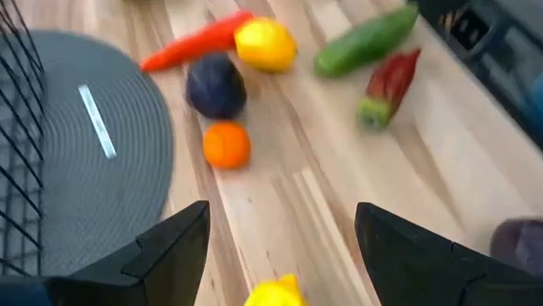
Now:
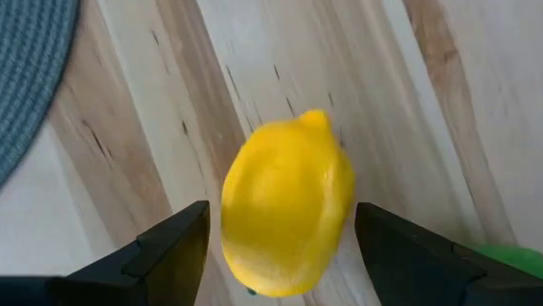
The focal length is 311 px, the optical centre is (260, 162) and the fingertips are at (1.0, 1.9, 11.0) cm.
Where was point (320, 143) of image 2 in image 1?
[291, 292]
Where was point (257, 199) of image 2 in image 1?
out of view
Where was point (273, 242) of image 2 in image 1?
out of view
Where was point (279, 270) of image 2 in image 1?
out of view
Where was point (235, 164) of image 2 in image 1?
out of view
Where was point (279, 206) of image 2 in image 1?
out of view
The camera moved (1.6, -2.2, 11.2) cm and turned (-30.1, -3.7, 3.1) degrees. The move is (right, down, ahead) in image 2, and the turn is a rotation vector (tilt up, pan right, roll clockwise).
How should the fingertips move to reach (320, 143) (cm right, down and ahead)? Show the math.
Same point in image 1: (291, 292)
Lens distortion: small, but there's too little parallax to triangulate reliably
Depth by eye ≈ 10.5 cm
Right of the camera = (x − centre x) × depth / focal length = (320 − 260) × 10.5 / 311 = 2.0 cm
Down from the camera = (y − centre y) × depth / focal length = (143 − 162) × 10.5 / 311 = -0.6 cm
From the fingertips = (right, down, depth) − fingertips = (2.0, -0.6, 10.5) − (1.0, 1.9, 11.0) = (1.0, -2.5, -0.5) cm
Between the fingers? no
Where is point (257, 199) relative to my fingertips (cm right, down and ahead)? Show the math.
Same point in image 1: out of view, so can't triangulate
Depth by eye ≈ 10.4 cm
Right of the camera = (x − centre x) × depth / focal length = (257 − 260) × 10.4 / 311 = -0.1 cm
Down from the camera = (y − centre y) × depth / focal length = (199 − 162) × 10.4 / 311 = 1.2 cm
From the fingertips = (right, down, depth) − fingertips = (-0.1, 1.2, 10.4) − (1.0, 1.9, 11.0) = (-1.1, -0.7, -0.6) cm
Between the fingers? yes
